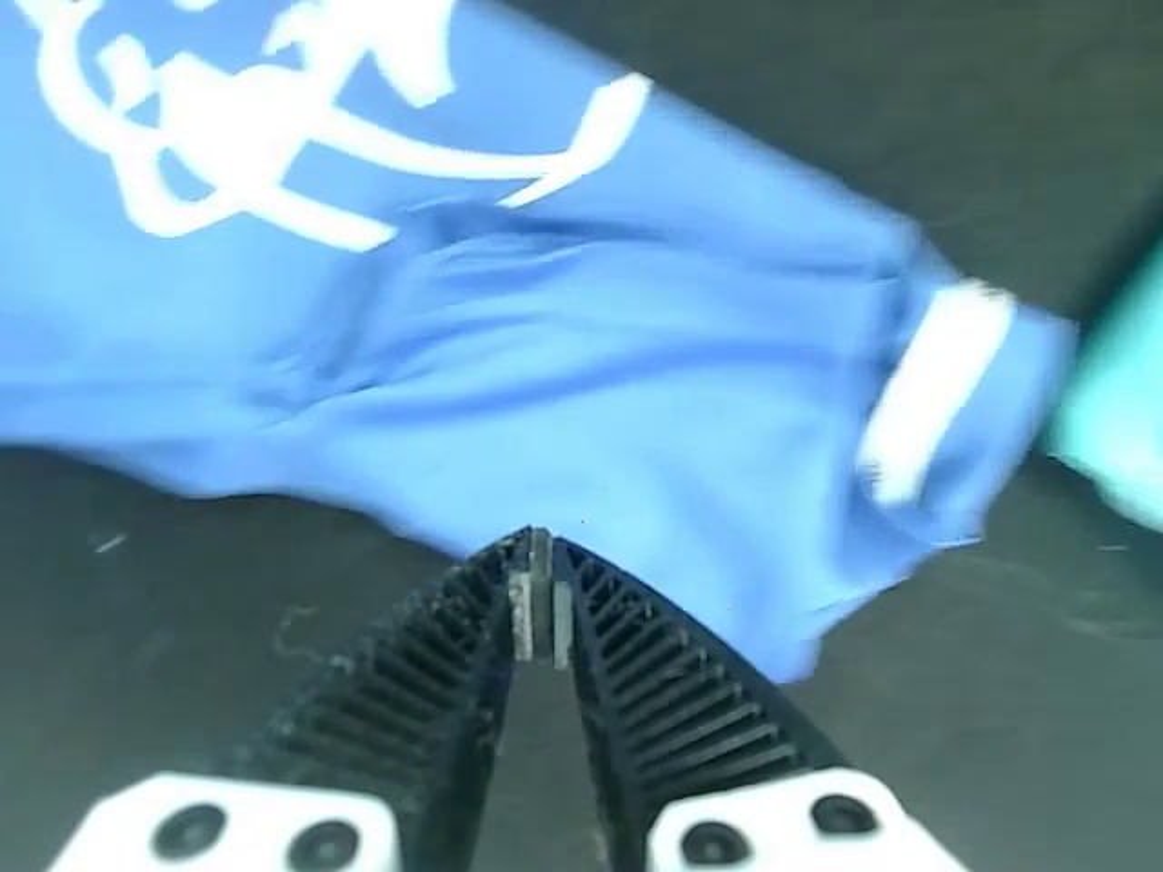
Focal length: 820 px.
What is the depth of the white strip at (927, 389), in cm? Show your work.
Actual span ≈ 1.9 cm
Edge pixels: (895, 372), (960, 407)
Apparent span = √((960 − 895)² + (407 − 372)²) = 74 px
Distance from the camera = focal length × actual span ÷ apparent span = 820 × 1.9 ÷ 74 = 21.1 cm
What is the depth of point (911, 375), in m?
0.198
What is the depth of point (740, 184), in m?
0.182
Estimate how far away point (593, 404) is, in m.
0.202
